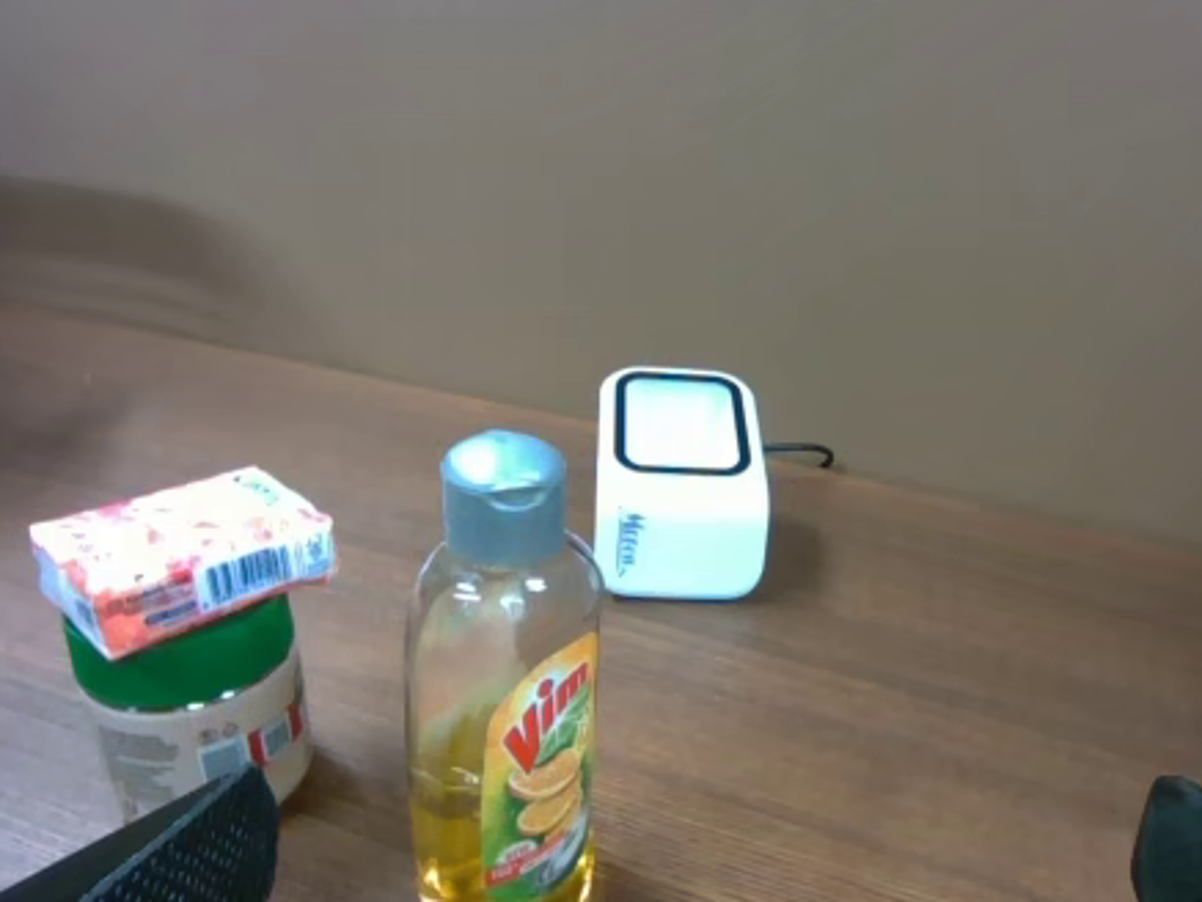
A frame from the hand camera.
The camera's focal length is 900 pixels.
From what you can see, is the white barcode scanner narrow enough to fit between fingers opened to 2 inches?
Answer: Nope.
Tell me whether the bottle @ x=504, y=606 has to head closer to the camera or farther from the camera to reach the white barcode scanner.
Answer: Farther.
